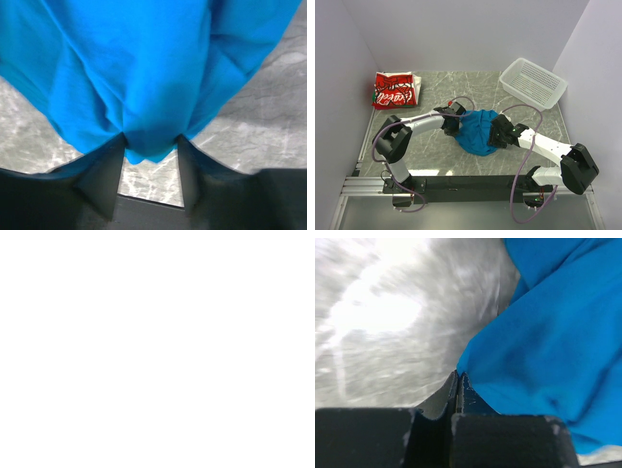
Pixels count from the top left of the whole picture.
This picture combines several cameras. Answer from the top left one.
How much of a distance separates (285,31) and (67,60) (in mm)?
162

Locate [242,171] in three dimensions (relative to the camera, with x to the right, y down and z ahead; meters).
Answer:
(0.086, 0.058, 0.189)

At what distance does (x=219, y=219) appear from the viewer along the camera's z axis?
0.199 ft

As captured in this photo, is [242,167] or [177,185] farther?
[177,185]

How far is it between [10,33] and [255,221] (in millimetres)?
228

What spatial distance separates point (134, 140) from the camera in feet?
0.483

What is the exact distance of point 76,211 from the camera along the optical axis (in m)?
0.067

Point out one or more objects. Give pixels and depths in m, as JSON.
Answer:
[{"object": "blue t-shirt", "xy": [143, 71], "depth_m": 0.117}]

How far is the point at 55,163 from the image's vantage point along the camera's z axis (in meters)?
0.288

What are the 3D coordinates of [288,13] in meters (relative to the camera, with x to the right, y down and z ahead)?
(0.080, -0.062, 0.114)

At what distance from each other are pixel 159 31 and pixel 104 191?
0.092 meters

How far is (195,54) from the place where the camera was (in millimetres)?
111

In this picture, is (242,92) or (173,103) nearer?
(173,103)

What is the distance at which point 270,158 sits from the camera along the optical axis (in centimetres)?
17.2

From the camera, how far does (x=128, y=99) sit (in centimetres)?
12.8

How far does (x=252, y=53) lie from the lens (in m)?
0.127

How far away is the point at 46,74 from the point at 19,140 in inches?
6.80

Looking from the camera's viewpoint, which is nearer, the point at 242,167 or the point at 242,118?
the point at 242,118
